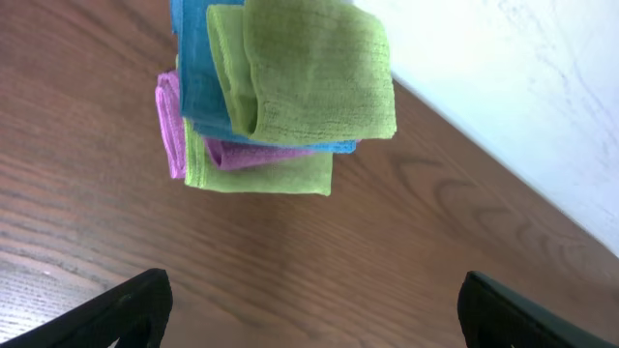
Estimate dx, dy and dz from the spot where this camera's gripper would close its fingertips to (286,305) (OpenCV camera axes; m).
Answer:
(-0.027, 0.115, 0.258)

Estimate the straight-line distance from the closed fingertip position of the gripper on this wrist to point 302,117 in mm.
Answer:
151

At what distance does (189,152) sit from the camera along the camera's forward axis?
0.871ft

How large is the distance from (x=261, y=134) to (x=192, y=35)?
0.095 metres

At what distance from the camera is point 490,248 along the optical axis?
1.766ft

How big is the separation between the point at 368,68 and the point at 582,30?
0.827ft

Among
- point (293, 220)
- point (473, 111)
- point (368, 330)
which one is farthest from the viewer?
point (473, 111)

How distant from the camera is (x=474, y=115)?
19.51 inches

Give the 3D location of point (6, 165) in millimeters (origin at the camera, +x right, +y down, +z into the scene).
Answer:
(-236, -7, 240)

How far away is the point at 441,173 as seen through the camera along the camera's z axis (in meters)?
0.479

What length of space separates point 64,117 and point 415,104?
408mm

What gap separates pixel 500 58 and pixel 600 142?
9.19 inches

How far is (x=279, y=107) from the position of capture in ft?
0.674

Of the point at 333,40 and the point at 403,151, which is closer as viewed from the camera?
the point at 333,40

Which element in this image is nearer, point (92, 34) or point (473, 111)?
point (92, 34)

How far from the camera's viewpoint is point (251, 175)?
0.285m

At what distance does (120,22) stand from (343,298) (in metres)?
0.376

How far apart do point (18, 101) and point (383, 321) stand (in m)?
0.451

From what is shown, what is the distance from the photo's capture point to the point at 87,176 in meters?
0.265

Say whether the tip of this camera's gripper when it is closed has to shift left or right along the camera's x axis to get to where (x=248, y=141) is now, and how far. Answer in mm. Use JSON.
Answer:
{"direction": "left", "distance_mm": 51}

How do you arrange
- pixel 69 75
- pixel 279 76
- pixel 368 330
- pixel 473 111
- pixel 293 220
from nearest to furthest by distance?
pixel 279 76, pixel 69 75, pixel 293 220, pixel 368 330, pixel 473 111

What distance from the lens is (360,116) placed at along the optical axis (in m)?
0.254

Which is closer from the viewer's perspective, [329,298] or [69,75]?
[69,75]

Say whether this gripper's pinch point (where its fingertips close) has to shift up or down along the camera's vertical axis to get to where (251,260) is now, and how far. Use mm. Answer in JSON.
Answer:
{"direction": "down", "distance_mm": 58}

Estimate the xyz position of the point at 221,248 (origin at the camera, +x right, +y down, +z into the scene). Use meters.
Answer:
(-0.092, 0.076, 0.318)

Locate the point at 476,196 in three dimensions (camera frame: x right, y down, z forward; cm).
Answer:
(27.4, 3.7, 52.1)

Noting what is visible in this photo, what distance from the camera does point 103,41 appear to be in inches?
10.64
